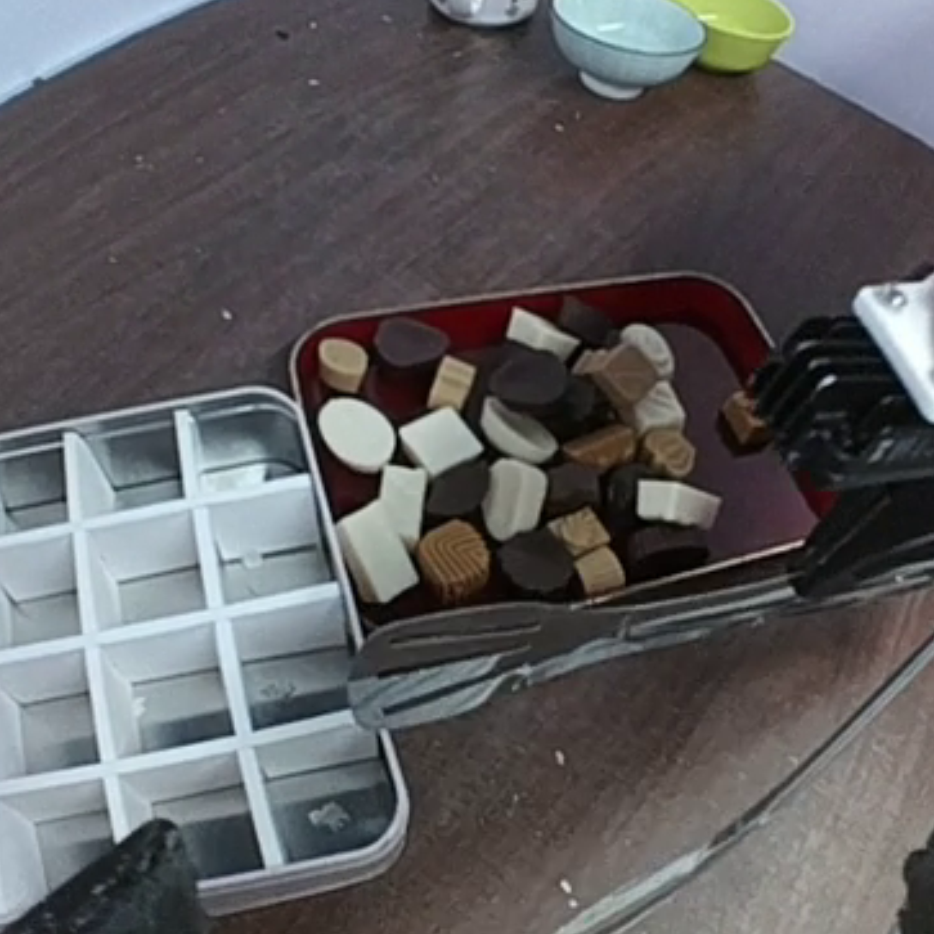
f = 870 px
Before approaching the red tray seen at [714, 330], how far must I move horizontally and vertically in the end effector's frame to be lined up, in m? 0.09 meters right, then 0.05 meters down.
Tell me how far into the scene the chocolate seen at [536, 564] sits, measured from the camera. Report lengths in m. Approximately 0.34 meters.
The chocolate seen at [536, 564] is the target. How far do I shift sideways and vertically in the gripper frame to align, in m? 0.01 meters left, then 0.10 meters down.
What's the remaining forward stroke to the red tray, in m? Approximately 0.38 meters.
